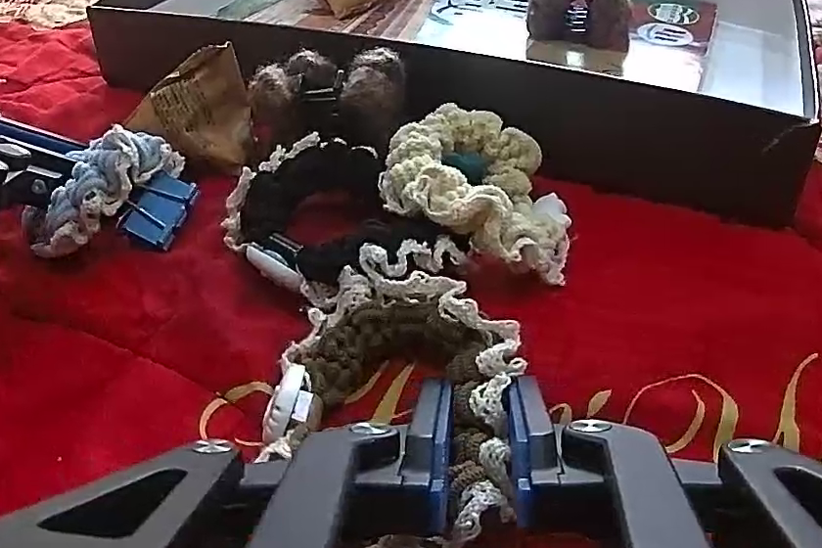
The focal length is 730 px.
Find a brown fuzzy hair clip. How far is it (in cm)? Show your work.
Pixel: (297, 98)
Endpoints: (250, 100), (404, 100)
Size in the image = 404 - 250 = 154 px
Physical size: about 5.3 cm
Distance from the camera = focal length * physical size / size in the image = 730 * 5.3 / 154 = 25.1 cm
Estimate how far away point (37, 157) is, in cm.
19.8
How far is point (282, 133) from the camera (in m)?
0.241
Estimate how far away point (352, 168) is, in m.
0.224
